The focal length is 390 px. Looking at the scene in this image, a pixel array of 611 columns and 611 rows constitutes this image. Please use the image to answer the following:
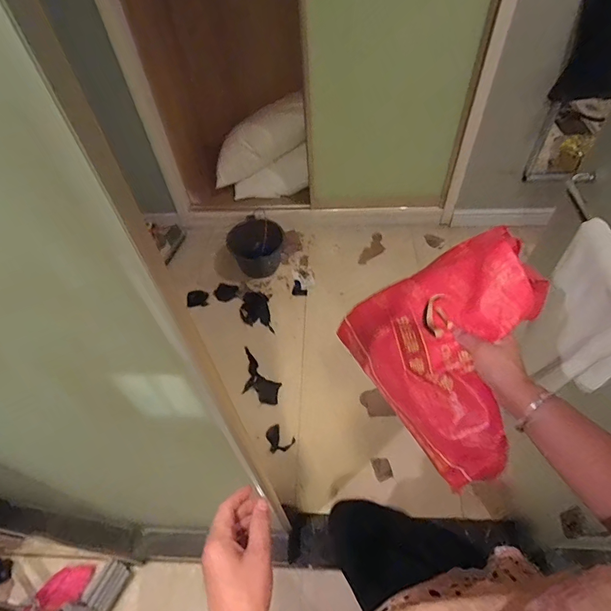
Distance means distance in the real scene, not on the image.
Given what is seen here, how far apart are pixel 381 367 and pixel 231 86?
1.693 metres

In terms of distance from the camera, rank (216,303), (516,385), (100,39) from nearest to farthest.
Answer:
(516,385) → (100,39) → (216,303)

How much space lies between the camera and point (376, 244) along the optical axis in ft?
6.224

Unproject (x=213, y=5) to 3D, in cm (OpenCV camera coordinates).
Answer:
(-37.6, -123.1, 159.8)

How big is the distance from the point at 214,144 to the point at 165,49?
441 mm

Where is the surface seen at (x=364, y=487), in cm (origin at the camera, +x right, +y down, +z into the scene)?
(19.6, 60.2, 130.9)

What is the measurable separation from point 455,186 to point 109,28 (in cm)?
148.1

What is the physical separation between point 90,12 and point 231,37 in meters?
0.572

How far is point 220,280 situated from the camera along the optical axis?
1.872m

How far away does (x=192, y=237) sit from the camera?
6.738ft

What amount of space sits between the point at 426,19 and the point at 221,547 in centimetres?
174.3

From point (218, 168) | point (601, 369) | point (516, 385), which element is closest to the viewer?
point (516, 385)

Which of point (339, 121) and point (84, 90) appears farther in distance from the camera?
point (339, 121)

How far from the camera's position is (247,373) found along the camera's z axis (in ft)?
5.191

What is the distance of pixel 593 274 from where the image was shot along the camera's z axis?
2.365ft

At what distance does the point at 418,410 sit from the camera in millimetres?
561

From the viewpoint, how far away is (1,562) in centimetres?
124.4

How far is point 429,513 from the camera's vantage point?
127.4cm

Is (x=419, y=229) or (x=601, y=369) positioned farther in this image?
(x=419, y=229)

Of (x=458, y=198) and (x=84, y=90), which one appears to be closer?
(x=84, y=90)

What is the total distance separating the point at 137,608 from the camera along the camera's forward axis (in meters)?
1.171

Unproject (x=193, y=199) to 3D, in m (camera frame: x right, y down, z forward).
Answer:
(-0.582, -0.546, 2.024)

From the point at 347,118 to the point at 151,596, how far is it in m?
1.960
